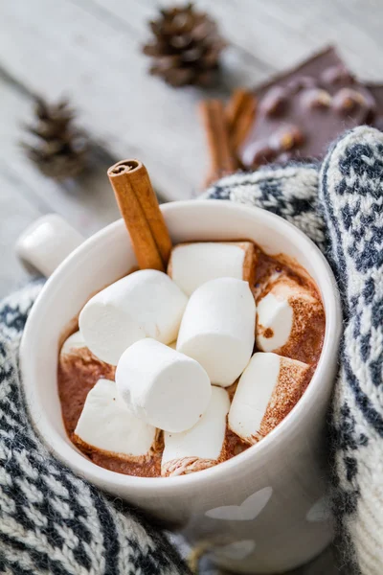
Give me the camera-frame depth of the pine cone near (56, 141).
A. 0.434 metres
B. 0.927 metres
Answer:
A. 0.434 metres
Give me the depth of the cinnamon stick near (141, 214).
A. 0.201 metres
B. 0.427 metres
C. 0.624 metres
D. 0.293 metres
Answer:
D. 0.293 metres
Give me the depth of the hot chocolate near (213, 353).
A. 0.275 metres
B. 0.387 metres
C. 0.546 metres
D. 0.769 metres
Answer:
A. 0.275 metres
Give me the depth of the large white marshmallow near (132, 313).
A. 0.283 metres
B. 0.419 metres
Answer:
A. 0.283 metres
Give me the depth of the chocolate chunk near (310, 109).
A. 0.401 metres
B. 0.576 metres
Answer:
A. 0.401 metres
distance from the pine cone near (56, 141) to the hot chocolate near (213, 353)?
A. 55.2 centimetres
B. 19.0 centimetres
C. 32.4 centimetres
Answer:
B. 19.0 centimetres
